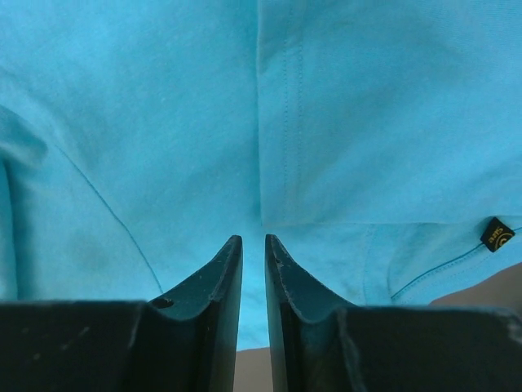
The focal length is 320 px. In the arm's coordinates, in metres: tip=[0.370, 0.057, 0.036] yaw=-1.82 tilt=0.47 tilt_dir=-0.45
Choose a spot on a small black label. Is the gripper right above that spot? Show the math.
Small black label: at (497, 233)
Where the gripper would land: (249, 222)
Error right in the image: about 0.138 m
Error up in the image: about -0.009 m
Image right, in the arm's axes = (cos(yaw), sin(yaw)) = (cos(-1.82), sin(-1.82)) = (-0.247, -0.969)
Image up, in the arm's axes = (-sin(yaw), cos(yaw)) = (0.969, -0.247)
Move = error right * image right + error up * image up = 0.138 * (-0.247, -0.969) + (-0.009) * (0.969, -0.247) = (-0.043, -0.131) m
New position = tip + move = (0.370, 0.057) + (-0.043, -0.131) = (0.327, -0.074) m
Length of the move = sqrt((-0.043)^2 + (-0.131)^2) = 0.138 m
Lined up (within 0.02 m)? 0.138 >= 0.02, so no
